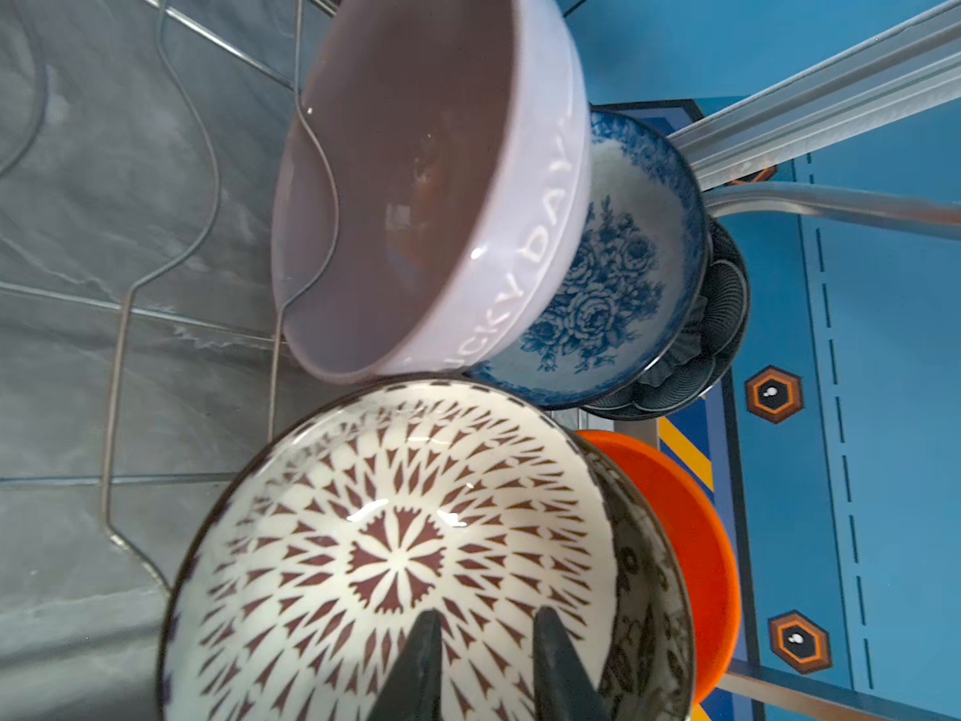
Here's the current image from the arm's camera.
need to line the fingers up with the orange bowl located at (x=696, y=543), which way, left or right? right
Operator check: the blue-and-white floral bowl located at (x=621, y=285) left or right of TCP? right
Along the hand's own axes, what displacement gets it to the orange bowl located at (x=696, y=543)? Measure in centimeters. 8.4 centimetres to the right, 4.8 centimetres down, 7.3 centimetres forward
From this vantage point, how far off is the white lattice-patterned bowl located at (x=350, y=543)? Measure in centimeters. approx. 14.3 centimetres
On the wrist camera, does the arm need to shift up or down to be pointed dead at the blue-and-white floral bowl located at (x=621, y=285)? up
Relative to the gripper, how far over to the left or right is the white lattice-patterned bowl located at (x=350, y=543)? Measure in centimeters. 4.6 centimetres to the left
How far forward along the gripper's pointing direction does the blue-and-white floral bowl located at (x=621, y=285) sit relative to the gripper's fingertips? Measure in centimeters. approx. 14.7 centimetres
